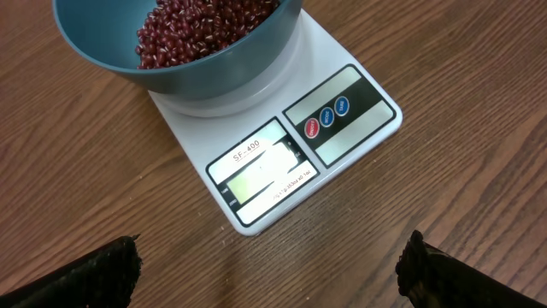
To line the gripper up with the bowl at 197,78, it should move four centimetres to the left and four centimetres up.
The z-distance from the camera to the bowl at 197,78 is fifteen centimetres.
